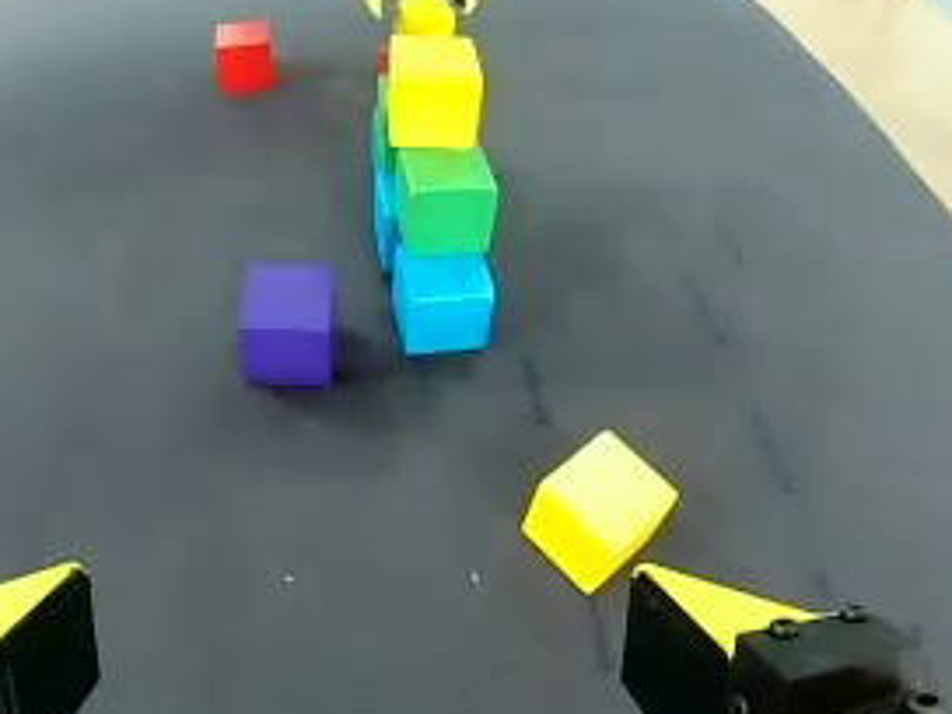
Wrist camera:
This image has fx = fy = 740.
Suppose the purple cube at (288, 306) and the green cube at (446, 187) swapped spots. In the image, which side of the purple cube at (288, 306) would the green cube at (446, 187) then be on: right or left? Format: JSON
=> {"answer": "left"}
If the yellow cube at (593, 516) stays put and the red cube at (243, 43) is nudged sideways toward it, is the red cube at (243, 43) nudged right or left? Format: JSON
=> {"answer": "right"}
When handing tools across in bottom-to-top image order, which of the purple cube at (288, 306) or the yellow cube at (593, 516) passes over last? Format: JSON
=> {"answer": "the purple cube"}
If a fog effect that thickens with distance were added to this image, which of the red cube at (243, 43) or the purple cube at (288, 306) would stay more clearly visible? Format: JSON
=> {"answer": "the purple cube"}
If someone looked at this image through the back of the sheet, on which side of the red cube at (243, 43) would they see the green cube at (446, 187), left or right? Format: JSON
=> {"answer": "left"}
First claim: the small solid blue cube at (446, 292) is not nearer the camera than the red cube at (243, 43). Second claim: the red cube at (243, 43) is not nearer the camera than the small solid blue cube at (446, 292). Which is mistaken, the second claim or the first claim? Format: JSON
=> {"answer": "the first claim"}
